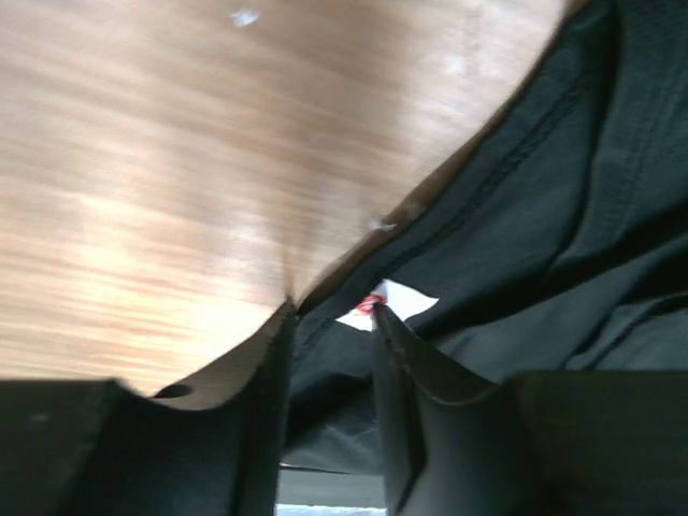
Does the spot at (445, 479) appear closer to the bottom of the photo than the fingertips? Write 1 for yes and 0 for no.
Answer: 1
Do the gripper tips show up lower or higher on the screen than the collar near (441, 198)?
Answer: lower
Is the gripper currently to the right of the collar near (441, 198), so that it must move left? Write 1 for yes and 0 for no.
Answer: 0
